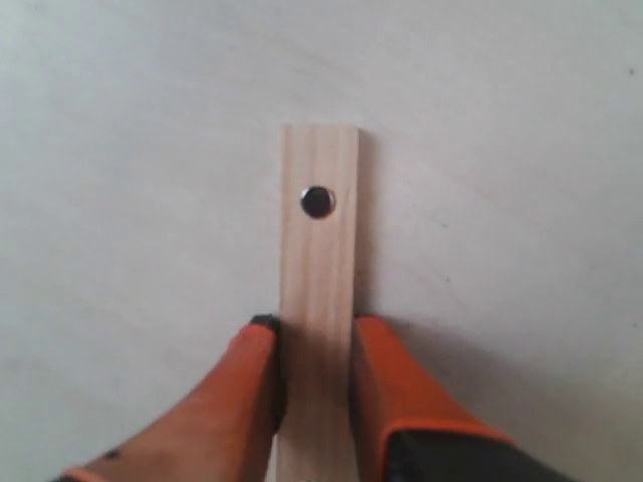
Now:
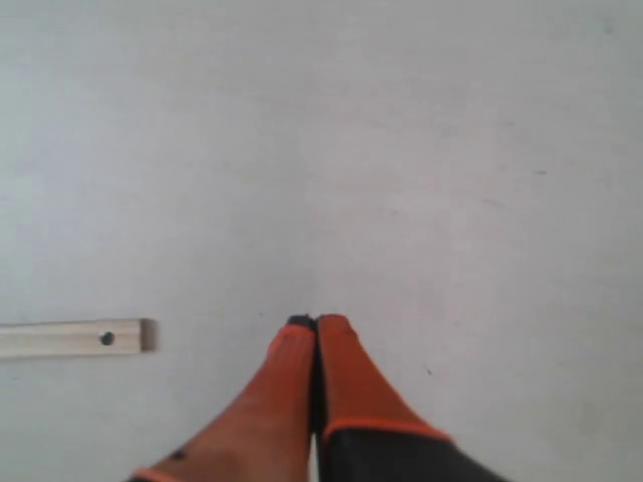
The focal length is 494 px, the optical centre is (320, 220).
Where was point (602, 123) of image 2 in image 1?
out of view
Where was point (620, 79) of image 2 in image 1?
out of view
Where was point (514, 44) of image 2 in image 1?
out of view
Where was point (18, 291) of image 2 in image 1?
out of view
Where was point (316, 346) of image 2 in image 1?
on the gripper
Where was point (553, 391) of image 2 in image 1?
out of view
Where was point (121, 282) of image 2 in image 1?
out of view
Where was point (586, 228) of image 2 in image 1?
out of view
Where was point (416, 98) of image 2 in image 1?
out of view
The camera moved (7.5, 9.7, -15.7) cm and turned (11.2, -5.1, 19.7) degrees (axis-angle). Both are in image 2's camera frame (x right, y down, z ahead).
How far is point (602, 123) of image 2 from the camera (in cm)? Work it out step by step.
In image 1: out of view, so can't triangulate
Depth by eye: about 25.4 cm
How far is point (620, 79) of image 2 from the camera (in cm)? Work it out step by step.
In image 1: out of view, so can't triangulate
Depth by eye: about 25.3 cm
